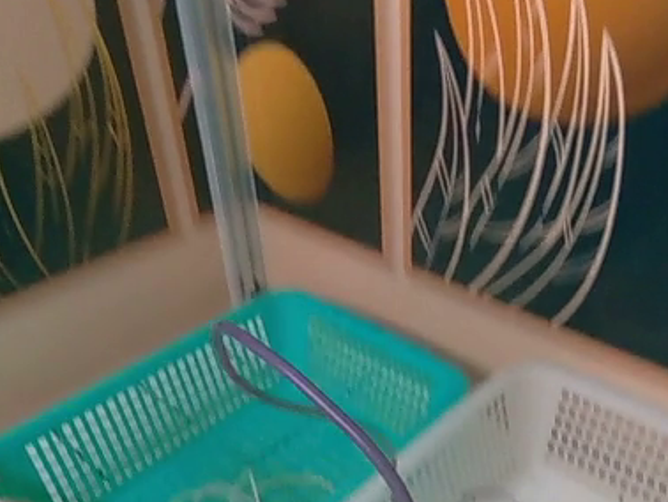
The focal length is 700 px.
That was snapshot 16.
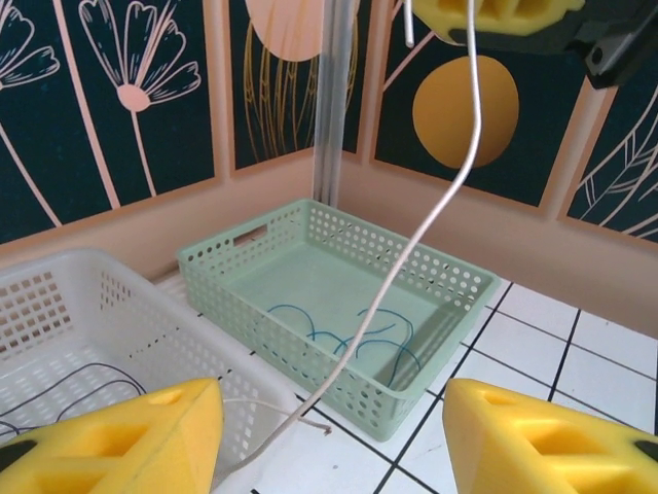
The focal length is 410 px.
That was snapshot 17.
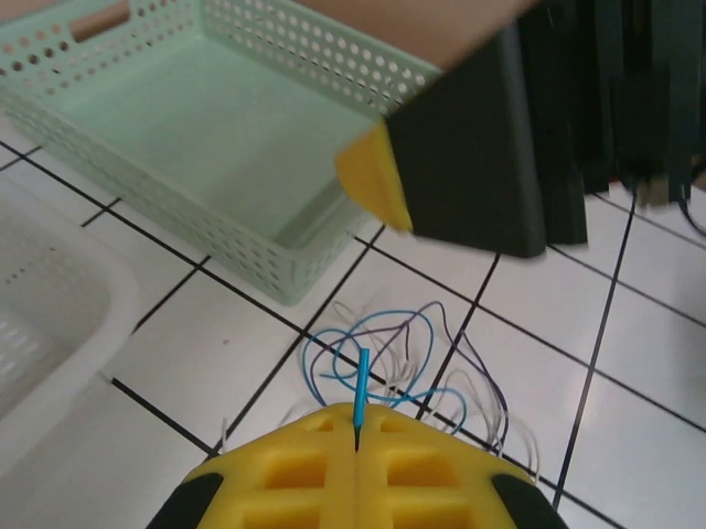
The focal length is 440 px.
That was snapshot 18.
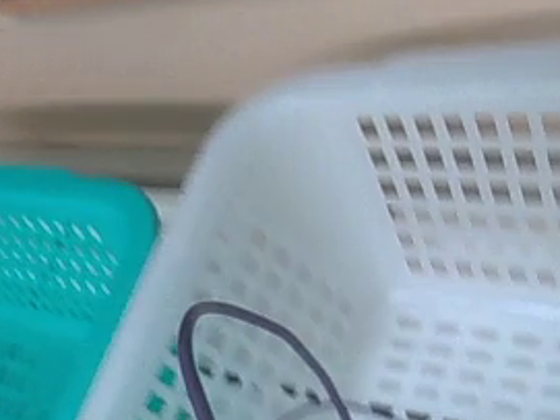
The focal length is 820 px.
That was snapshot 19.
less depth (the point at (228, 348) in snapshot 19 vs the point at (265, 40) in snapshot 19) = point at (228, 348) in snapshot 19
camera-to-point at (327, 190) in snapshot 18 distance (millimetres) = 404
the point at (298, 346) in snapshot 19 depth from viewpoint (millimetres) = 309
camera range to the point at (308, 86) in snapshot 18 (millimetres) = 483
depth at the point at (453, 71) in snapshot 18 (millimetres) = 103
